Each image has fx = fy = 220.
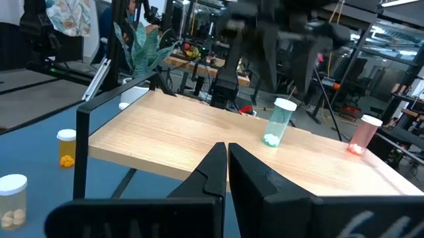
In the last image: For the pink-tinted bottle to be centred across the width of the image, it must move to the left.
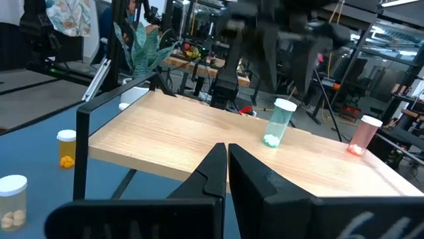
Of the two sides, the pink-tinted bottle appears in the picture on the right.
